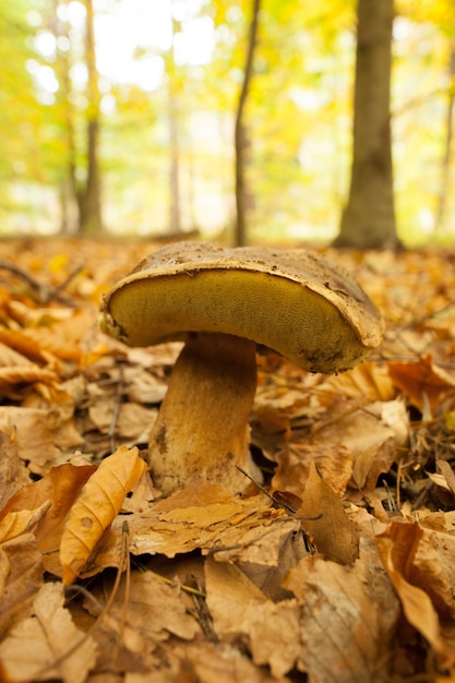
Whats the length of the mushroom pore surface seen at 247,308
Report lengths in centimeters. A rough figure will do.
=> Somewhere around 12 cm.
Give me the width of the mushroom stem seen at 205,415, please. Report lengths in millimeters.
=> I'd put it at 46 mm.
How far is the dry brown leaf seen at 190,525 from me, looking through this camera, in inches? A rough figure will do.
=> Its depth is about 10 in.
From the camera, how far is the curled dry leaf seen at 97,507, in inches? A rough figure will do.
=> The camera is 10 in from the curled dry leaf seen at 97,507.
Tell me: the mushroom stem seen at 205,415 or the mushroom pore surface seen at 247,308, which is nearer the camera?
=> The mushroom pore surface is nearer.
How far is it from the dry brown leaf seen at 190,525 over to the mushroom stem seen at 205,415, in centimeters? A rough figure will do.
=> Estimated: 7 cm.
